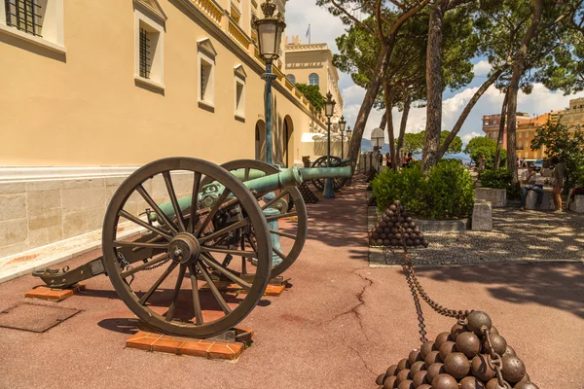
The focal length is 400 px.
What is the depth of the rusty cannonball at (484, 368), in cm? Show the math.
Edges: (484, 353), (484, 382)
Actual span ≈ 13.7 cm
Span in the image = 382 − 353 = 29 px
Depth = focal length × actual span ÷ span in the image = 400 × 13.7 ÷ 29 = 189.0 cm
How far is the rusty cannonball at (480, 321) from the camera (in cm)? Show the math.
Edges: (466, 322), (492, 322)
Actual span ≈ 12.9 cm
Span in the image = 492 − 466 = 26 px
Depth = focal length × actual span ÷ span in the image = 400 × 12.9 ÷ 26 = 198.5 cm
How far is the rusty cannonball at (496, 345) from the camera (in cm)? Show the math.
Edges: (482, 344), (507, 344)
Actual span ≈ 12.3 cm
Span in the image = 507 − 482 = 25 px
Depth = focal length × actual span ÷ span in the image = 400 × 12.3 ÷ 25 = 196.8 cm
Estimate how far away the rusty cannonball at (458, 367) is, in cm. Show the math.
Edges: (456, 352), (456, 379)
Actual span ≈ 13.4 cm
Span in the image = 379 − 352 = 27 px
Depth = focal length × actual span ÷ span in the image = 400 × 13.4 ÷ 27 = 198.5 cm
